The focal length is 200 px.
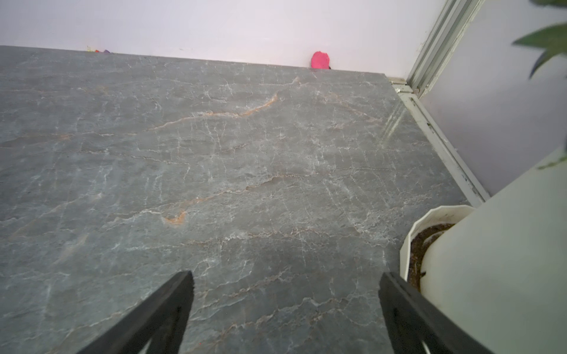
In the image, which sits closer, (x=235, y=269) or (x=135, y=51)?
(x=235, y=269)

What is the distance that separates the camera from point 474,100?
0.989ft

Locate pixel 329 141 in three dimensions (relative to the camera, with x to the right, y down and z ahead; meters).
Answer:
(0.061, -0.040, 0.266)

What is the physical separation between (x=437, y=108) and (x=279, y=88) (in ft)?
0.914

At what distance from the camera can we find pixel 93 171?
0.205 meters

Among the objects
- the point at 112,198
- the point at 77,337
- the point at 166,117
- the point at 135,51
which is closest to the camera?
the point at 77,337

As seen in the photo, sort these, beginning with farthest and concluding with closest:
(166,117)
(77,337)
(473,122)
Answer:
(473,122) > (166,117) > (77,337)

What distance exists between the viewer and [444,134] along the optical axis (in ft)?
0.991

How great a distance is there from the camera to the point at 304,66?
0.366 metres

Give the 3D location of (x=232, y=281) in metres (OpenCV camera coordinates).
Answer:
(-0.041, 0.079, 0.156)

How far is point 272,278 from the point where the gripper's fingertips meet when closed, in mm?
71

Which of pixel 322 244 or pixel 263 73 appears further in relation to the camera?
pixel 263 73

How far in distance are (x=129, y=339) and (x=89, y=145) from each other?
0.251 m

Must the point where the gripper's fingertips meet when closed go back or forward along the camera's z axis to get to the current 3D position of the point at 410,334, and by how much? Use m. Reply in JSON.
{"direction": "back", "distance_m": 0.018}

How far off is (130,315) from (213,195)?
13.1 cm

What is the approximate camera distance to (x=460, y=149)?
0.293 metres

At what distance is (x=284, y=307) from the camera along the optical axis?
0.148m

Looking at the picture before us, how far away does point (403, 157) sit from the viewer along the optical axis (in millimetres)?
259

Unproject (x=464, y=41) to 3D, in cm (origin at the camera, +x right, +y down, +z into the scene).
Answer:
(28.9, -19.7, 31.8)

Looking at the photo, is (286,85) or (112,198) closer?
(112,198)

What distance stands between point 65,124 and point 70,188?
0.339 ft

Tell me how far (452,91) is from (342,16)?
0.722 feet

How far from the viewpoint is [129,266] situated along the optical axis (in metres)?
0.156

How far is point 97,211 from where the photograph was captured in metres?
0.180

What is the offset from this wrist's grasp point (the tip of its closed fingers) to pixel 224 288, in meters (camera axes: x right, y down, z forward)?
(-0.046, 0.032, 0.057)

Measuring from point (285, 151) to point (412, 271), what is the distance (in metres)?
0.168

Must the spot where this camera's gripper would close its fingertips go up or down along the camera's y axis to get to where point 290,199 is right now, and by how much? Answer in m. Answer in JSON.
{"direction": "up", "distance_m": 0.025}
